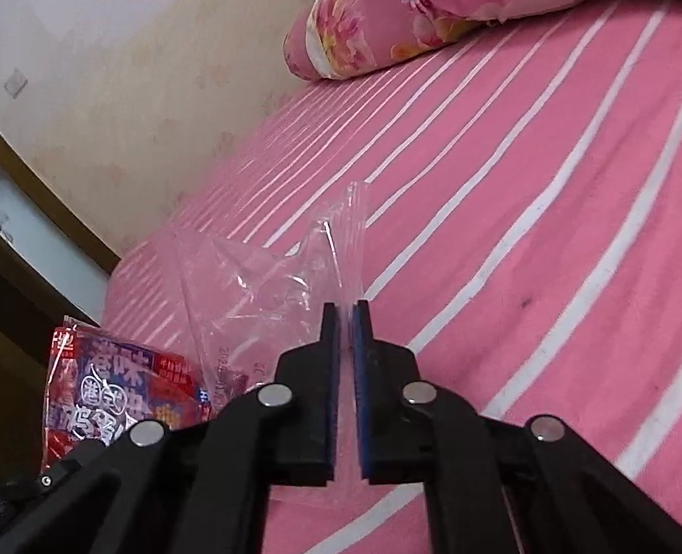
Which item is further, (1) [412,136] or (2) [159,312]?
(2) [159,312]

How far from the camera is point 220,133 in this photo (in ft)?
4.47

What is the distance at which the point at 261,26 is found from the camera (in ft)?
4.18

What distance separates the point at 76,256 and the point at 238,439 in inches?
141.94

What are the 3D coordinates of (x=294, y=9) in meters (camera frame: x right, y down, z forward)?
(-0.178, -0.995, 1.292)

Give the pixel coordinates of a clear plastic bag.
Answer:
[264,282]

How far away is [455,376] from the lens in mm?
189

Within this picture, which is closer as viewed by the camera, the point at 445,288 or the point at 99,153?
the point at 445,288

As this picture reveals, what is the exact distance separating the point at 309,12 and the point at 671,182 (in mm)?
836

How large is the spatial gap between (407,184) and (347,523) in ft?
0.86

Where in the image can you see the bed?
(641, 256)

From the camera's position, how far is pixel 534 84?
29.7 cm

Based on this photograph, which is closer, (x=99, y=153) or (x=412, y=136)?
(x=412, y=136)

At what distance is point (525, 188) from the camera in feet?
0.77

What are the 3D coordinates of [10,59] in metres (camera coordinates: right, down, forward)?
(-1.201, -0.716, 0.942)

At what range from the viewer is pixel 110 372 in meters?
0.20

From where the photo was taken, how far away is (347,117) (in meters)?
0.57

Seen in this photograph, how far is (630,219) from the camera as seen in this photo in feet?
0.55

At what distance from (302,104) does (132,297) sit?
23.05 inches
